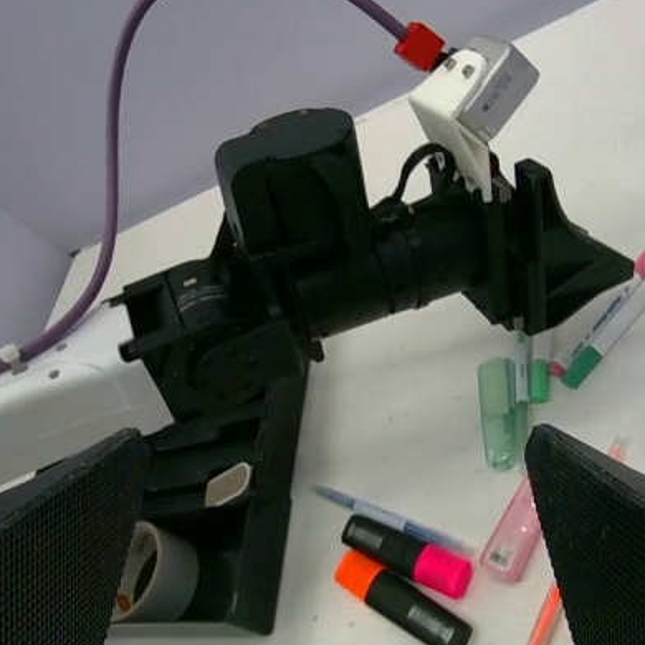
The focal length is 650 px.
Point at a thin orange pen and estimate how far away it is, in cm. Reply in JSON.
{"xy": [548, 617], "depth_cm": 37.7}
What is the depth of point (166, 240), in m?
0.916
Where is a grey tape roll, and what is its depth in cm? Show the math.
Pixel: (161, 568)
Opposite edges: (148, 621), (171, 535)
Size in the image = sqrt((171 - 148)^2 + (621 - 535)^2) = 89 px
Physical size: about 6.8 cm
Depth = focal length * physical size / size in the image = 650 * 6.8 / 89 = 49.7 cm
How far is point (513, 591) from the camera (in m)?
0.400
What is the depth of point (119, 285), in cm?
92.7
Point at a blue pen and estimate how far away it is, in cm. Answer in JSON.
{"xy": [359, 506], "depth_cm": 49.1}
